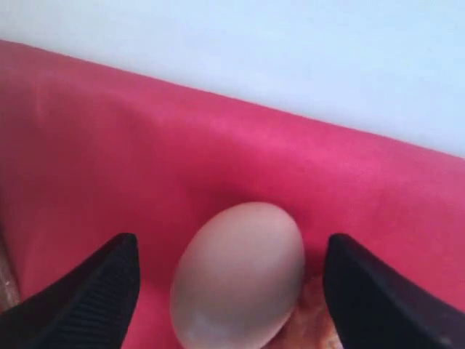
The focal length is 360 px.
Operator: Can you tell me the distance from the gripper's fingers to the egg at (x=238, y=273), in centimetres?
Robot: 1.5 cm
